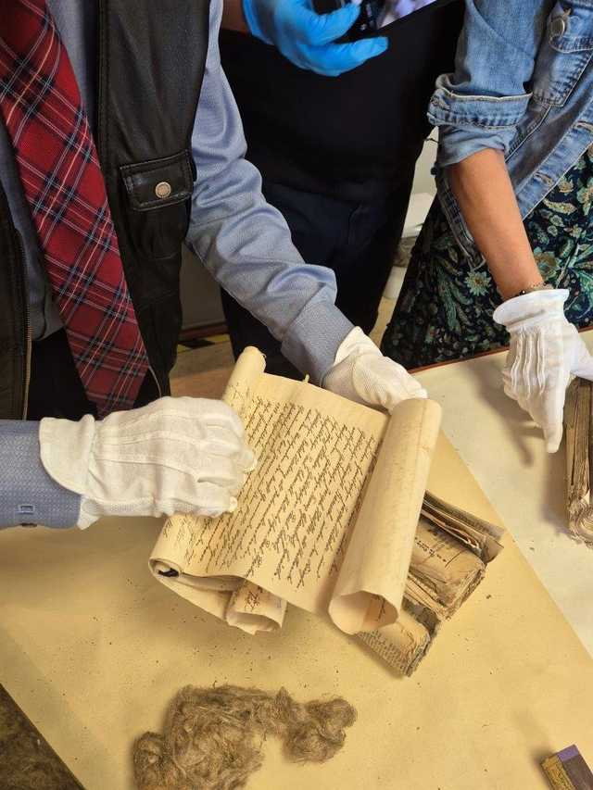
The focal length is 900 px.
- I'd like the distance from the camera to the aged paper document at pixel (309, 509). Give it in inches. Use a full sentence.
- The aged paper document at pixel (309, 509) has a depth from the camera of 33.3 in.
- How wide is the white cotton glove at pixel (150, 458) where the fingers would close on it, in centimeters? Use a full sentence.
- The width of the white cotton glove at pixel (150, 458) is 10.0 cm.
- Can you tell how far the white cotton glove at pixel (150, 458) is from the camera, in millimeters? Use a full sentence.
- The range from the camera to the white cotton glove at pixel (150, 458) is 820 mm.
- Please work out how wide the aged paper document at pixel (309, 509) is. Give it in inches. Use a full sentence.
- The true width of the aged paper document at pixel (309, 509) is 9.7 in.
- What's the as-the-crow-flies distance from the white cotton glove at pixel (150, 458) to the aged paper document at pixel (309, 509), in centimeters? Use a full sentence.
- Taking depth into account, the white cotton glove at pixel (150, 458) and the aged paper document at pixel (309, 509) are 15.6 cm apart.
